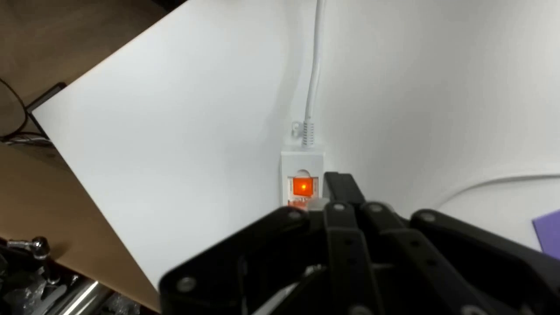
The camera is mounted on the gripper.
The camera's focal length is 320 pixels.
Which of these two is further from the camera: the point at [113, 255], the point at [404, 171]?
the point at [113, 255]
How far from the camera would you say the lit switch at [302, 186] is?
about 340 mm
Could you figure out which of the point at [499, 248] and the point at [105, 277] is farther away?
the point at [105, 277]
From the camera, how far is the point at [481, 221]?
about 363 mm
